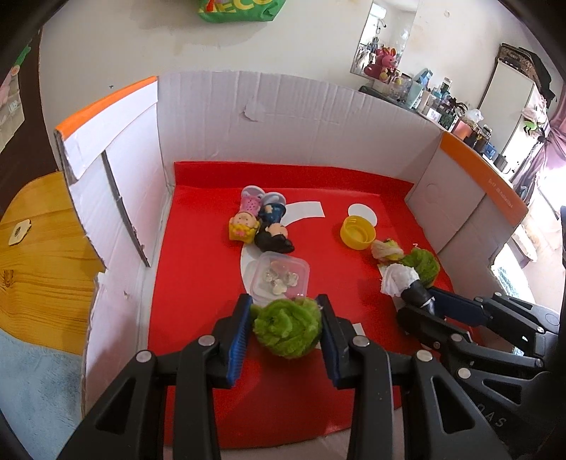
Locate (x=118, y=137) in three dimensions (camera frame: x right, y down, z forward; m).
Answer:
(-0.083, -0.054, 0.075)

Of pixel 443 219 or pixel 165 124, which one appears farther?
pixel 443 219

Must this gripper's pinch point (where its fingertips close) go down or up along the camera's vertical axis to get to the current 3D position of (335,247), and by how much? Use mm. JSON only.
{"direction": "up", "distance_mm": 33}

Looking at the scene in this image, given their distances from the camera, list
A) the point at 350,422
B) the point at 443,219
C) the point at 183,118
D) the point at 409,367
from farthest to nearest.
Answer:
the point at 443,219, the point at 183,118, the point at 350,422, the point at 409,367

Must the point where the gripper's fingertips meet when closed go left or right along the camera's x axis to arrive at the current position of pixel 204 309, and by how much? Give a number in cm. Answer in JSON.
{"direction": "left", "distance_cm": 4.7}

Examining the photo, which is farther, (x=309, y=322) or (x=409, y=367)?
(x=309, y=322)

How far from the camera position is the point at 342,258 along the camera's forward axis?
0.166 metres

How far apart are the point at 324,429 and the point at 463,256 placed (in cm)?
19.3

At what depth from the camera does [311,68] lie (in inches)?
31.81

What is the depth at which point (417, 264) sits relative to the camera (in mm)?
147

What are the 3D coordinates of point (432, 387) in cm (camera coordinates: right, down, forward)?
(4.9, 4.6, 4.7)

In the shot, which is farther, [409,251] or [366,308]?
[409,251]

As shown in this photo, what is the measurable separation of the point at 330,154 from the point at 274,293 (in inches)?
5.30

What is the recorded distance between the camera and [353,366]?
0.220 ft

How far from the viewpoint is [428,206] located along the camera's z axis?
0.658 ft

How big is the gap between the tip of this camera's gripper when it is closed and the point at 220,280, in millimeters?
42

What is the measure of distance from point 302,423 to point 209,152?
20.0 cm

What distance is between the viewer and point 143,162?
11.5 cm

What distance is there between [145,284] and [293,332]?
102 millimetres

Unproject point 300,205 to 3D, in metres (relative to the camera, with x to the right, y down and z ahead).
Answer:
(0.015, -0.037, 0.194)

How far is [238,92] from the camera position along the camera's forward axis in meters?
0.130

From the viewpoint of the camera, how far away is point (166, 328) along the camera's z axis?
108 mm

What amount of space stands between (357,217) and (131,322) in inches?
7.36

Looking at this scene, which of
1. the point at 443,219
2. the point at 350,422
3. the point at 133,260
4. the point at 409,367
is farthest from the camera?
the point at 443,219

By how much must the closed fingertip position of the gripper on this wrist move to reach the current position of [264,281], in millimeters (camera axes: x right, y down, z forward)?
(-11, -13, 4)

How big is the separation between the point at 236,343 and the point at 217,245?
0.088 metres

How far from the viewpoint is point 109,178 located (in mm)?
76
